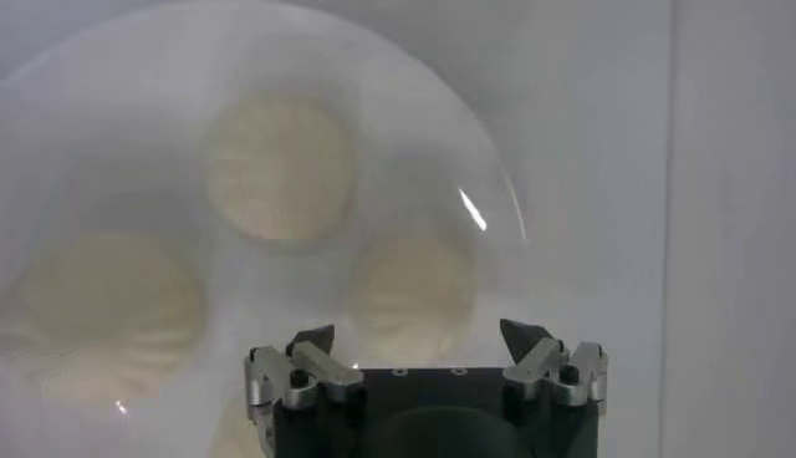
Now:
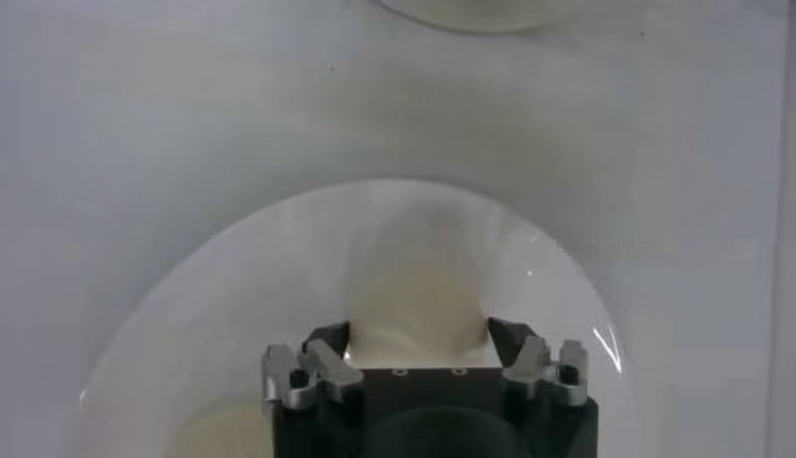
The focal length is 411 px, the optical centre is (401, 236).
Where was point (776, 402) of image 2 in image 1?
[666, 250]
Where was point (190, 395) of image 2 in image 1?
[52, 221]
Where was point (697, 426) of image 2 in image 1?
[594, 272]
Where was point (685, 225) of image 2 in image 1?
[575, 79]
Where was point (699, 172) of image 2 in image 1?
[586, 27]
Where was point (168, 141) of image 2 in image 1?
out of view
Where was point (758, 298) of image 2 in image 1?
[647, 152]
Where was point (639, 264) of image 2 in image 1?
[530, 114]
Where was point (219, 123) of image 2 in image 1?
out of view
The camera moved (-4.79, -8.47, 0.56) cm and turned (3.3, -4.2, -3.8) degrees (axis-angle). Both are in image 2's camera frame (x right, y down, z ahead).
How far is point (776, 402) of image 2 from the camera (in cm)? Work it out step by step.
In image 1: (666, 250)
Lens distortion: small
With the camera's turn undone = (666, 250) rotated by (-3.3, 4.2, 3.8) degrees = (710, 295)
Parallax in y = 295 - 402 = -107 px
Pixels from centre = 295 - 236 = 59 px
Depth = (focal length * move down - pixels from centre * move ahead) / parallax = (411 * (-8.47) - 59 * 0.56) / (-107) = (-3481.17 - 33.04) / (-107) = -3514.21 / (-107) = 32.8 cm
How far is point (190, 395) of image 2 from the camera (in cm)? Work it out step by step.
In image 1: (52, 221)
Lens distortion: small
With the camera's turn undone = (52, 221) rotated by (-3.3, 4.2, 3.8) degrees = (102, 224)
Parallax in y = 224 - 395 = -171 px
Pixels from centre = 224 - 236 = -12 px
Depth = (focal length * move down - pixels from centre * move ahead) / parallax = (411 * (-8.47) - (-12) * 0.56) / (-171) = (-3481.17 - (-6.72)) / (-171) = -3474.45 / (-171) = 20.3 cm
